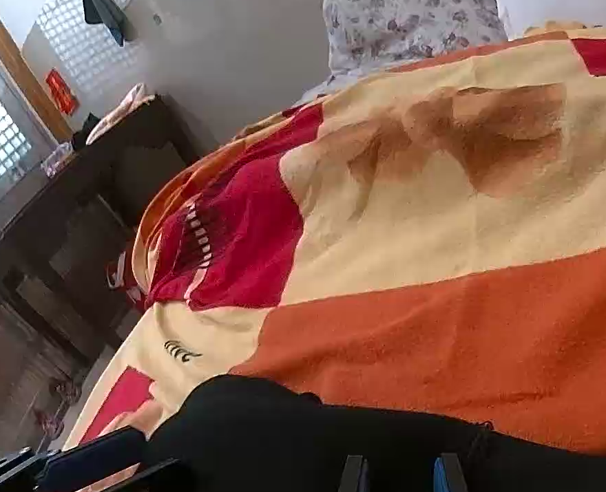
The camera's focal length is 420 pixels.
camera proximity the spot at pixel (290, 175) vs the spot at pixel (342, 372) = spot at pixel (342, 372)
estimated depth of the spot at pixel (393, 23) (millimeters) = 797
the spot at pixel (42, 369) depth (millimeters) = 1866
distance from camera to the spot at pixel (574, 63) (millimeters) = 287
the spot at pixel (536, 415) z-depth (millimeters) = 126
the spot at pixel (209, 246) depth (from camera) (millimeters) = 413
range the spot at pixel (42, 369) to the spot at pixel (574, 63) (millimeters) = 2358
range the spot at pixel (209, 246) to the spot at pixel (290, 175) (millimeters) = 130
